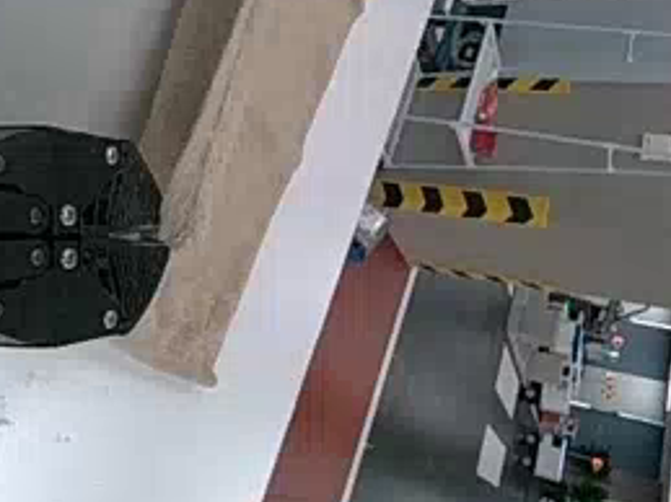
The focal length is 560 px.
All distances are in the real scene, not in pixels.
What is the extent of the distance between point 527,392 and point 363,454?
6244 millimetres

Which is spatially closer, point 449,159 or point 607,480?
point 449,159

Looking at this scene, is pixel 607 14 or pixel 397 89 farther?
pixel 607 14

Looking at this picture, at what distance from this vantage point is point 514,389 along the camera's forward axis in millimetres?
7667

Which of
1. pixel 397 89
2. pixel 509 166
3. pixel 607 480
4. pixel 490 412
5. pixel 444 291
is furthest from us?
pixel 607 480

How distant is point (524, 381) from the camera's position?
8267 mm

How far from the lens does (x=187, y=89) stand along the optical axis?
35.2 cm

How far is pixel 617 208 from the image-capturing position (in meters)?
2.107

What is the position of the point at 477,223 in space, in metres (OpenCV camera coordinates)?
(0.628, -0.121, 2.452)

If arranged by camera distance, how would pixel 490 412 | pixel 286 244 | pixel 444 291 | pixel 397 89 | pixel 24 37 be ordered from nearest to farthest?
pixel 24 37, pixel 286 244, pixel 397 89, pixel 444 291, pixel 490 412

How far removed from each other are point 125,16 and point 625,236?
2199mm

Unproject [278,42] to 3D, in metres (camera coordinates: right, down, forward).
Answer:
(-0.048, -0.176, 0.469)

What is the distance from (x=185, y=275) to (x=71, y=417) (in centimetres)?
11.7

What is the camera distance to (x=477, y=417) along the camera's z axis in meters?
5.735

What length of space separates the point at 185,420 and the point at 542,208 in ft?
6.670

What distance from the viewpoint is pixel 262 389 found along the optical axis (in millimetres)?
545

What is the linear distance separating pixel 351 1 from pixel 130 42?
0.915 ft

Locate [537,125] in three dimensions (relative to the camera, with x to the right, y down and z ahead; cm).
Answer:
(88.3, -54.9, 240.3)

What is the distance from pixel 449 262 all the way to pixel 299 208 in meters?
2.483

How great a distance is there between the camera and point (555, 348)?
7.844 metres

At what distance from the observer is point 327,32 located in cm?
53.4

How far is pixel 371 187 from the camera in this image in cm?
259.0

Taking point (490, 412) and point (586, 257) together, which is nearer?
point (586, 257)
